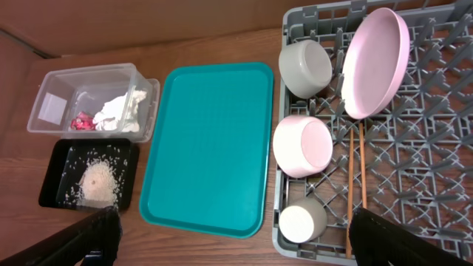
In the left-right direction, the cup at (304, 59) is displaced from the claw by 126 mm to the right.
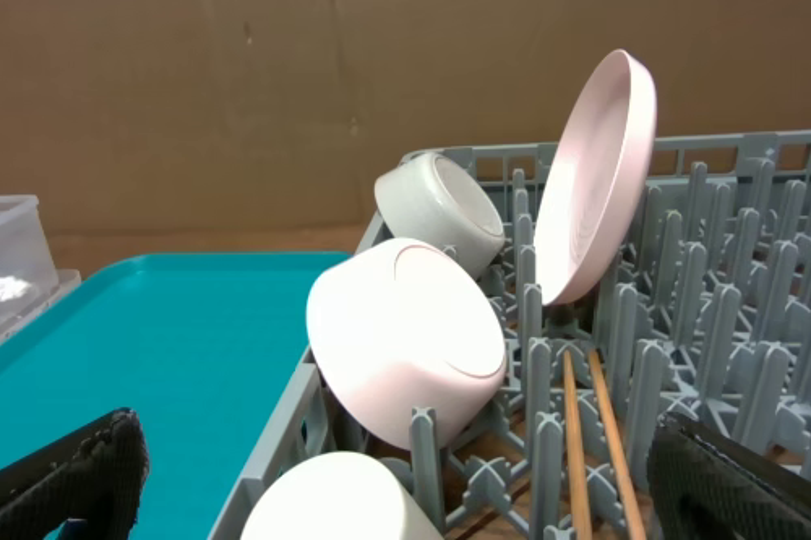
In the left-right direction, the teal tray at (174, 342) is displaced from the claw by 194 mm to the left.
